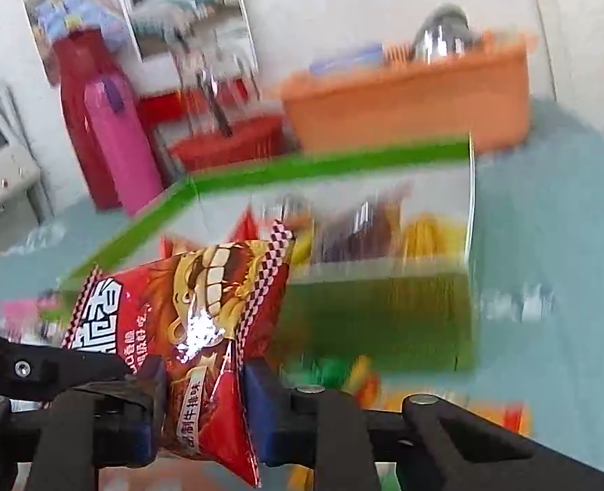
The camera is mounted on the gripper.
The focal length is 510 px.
Given point column 462, row 93 and point column 422, row 476, return the one closer to the camera.
Answer:
Point column 422, row 476
Depth of point column 434, row 287 from the viewer (cm)?
Answer:
24 centimetres
Point column 573, row 438 is how far from the camera (cm)?
Answer:
20 centimetres
